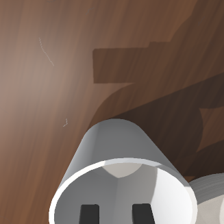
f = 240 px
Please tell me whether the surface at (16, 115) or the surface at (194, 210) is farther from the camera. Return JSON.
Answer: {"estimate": "surface at (16, 115)"}
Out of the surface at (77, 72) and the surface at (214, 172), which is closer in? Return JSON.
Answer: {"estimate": "surface at (77, 72)"}
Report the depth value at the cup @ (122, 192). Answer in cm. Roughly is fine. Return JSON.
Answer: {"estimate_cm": 21}
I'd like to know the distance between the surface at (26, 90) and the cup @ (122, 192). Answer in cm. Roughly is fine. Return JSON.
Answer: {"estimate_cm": 12}
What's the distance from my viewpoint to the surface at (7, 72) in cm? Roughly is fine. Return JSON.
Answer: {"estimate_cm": 18}
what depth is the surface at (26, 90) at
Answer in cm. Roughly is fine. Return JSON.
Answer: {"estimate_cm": 19}
